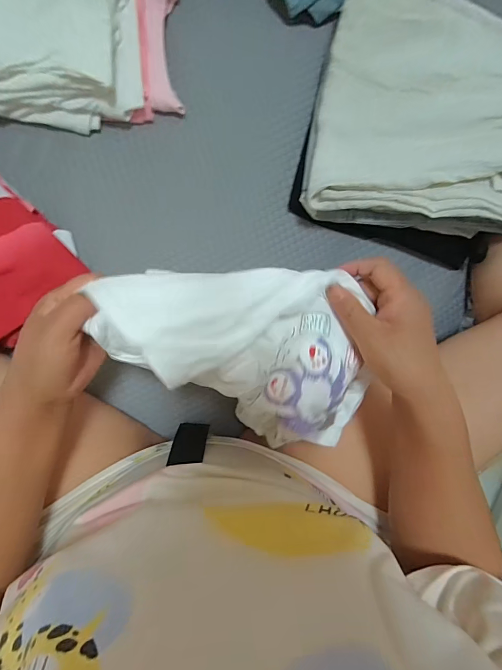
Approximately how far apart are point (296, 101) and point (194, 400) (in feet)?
1.400

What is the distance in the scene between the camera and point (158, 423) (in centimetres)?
47.8

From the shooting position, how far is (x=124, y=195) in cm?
44.5

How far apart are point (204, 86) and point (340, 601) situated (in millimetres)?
558

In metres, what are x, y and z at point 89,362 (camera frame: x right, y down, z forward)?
(-0.142, 0.024, 0.310)

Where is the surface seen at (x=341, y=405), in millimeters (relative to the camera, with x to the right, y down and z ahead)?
(91, 71, 351)

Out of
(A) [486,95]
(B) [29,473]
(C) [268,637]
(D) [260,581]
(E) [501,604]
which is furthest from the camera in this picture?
(A) [486,95]

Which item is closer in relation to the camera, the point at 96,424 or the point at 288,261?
the point at 96,424

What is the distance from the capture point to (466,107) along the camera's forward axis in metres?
0.400

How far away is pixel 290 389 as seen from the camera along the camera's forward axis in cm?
28.5

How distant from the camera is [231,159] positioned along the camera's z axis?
0.473m

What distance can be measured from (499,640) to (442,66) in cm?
52.7

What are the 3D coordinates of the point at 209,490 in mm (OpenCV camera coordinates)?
(-36, 133, 300)

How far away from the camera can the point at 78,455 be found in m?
0.383

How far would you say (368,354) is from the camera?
289mm

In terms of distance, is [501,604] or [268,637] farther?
[501,604]

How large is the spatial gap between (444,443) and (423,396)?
0.045 m

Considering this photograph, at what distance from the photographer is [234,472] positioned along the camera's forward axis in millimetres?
327

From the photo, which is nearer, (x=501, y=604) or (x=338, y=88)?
(x=501, y=604)

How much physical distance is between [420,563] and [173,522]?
9.65 inches

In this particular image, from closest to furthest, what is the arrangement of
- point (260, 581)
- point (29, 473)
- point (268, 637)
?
point (268, 637) < point (260, 581) < point (29, 473)

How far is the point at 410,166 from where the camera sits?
1.329 ft

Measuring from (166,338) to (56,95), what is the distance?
329 mm
